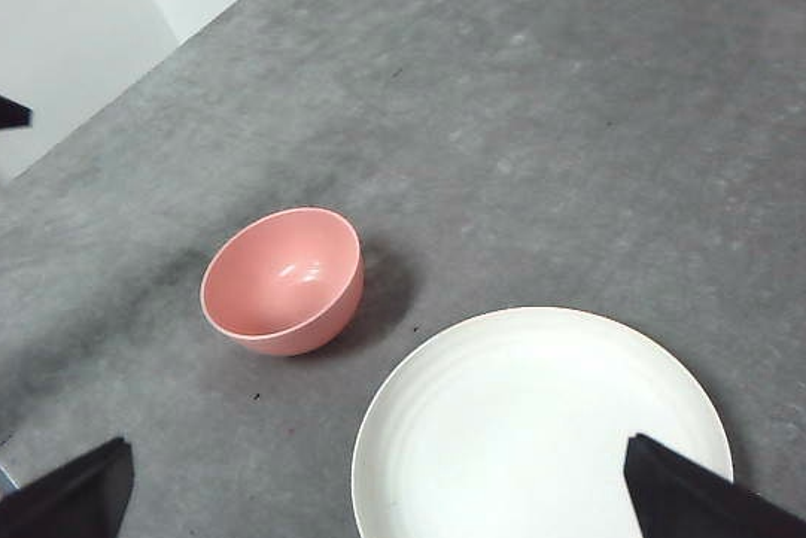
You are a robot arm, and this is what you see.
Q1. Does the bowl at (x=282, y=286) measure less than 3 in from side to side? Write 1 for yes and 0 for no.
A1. 0

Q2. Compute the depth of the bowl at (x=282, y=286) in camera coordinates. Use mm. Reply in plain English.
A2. The estimated depth of the bowl at (x=282, y=286) from the camera is 530 mm.

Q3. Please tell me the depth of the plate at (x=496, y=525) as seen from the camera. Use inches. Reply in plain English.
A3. Relative to the camera, the plate at (x=496, y=525) sits at a depth of 14.6 in.

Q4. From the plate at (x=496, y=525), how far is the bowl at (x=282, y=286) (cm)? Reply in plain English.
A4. Measured in 3D, the distance from the plate at (x=496, y=525) to the bowl at (x=282, y=286) is 25.1 cm.

